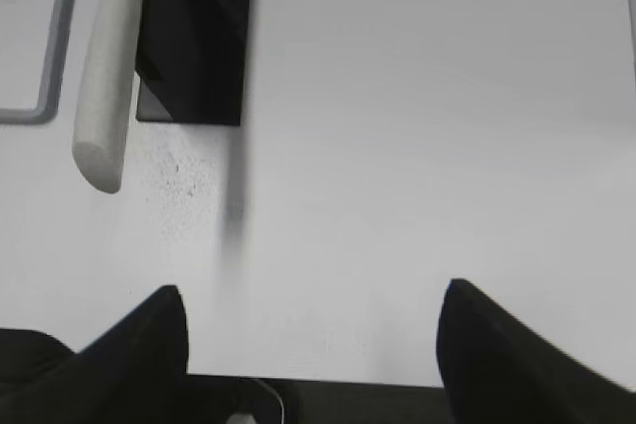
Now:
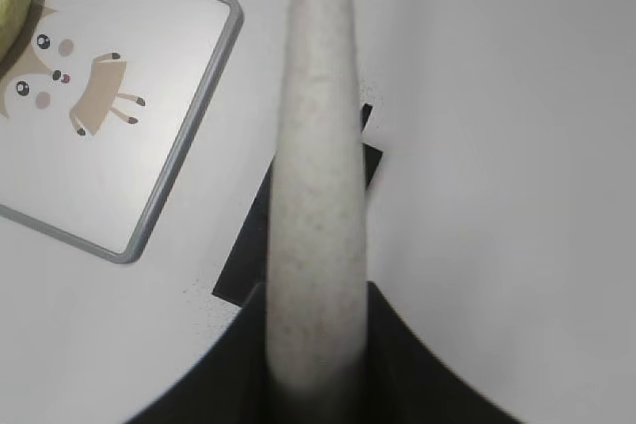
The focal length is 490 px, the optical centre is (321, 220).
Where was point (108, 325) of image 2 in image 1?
[43, 185]
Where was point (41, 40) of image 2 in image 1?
out of view
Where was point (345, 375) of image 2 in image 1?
moved
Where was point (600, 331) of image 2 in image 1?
[531, 21]
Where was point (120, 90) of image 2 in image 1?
out of view
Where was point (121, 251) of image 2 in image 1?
[33, 107]
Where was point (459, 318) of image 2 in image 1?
[387, 58]
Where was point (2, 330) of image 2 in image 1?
out of view
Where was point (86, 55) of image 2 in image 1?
out of view
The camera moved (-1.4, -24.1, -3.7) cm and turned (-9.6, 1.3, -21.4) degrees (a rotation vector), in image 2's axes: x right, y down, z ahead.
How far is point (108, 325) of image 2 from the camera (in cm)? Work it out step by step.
In image 1: (43, 185)
Lens distortion: small
With the camera's turn undone = (43, 185) rotated by (9.6, -1.3, 21.4) degrees = (65, -7)
Shift in y = -7 − 325 = -332 px
Pixels from centre = -7 − 220 = -227 px
Depth = (focal length × move down − pixels from centre × move ahead) ÷ shift = (490 × (-24.1) − (-227) × (-3.7)) ÷ (-332) = (-11809 − 839.9) ÷ (-332) = -12648.9 ÷ (-332) = 38.1 cm
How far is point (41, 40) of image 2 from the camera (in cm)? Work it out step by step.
In image 1: out of view, so can't triangulate
Depth by eye ≈ 37.0 cm
